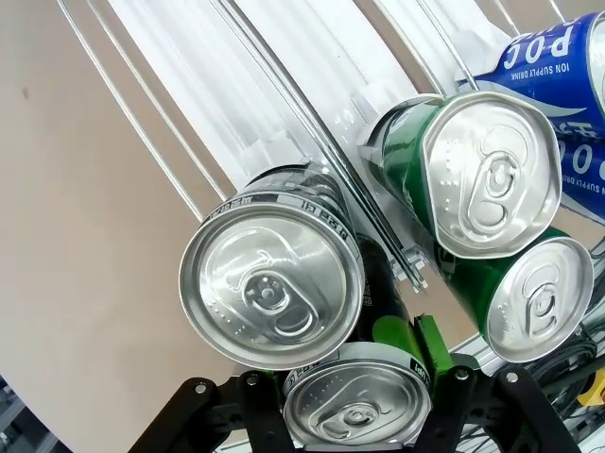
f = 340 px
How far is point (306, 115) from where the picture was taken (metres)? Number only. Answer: 0.214
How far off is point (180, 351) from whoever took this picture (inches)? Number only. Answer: 11.1
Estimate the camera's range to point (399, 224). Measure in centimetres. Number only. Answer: 23.0
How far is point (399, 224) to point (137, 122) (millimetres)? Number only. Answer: 204
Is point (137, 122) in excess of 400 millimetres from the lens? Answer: No
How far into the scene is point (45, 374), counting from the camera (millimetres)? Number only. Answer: 315
